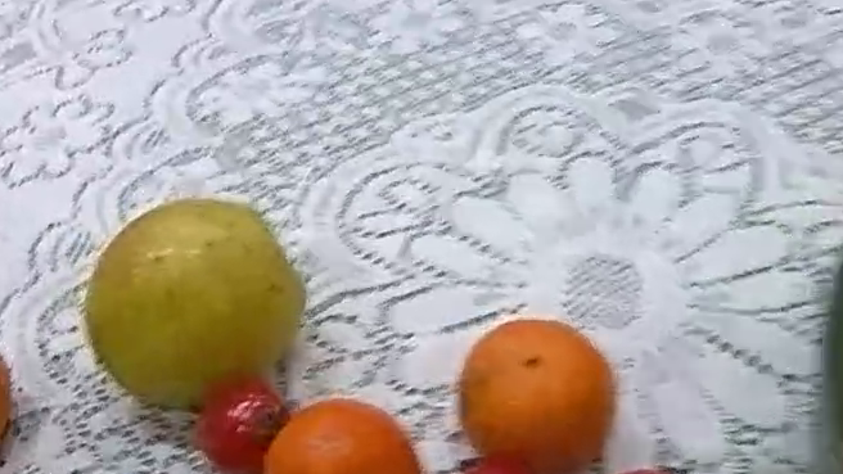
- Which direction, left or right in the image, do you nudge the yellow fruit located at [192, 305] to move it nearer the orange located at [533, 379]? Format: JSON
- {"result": "right"}
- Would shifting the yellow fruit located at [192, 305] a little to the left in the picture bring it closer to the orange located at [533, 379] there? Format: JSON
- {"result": "no"}
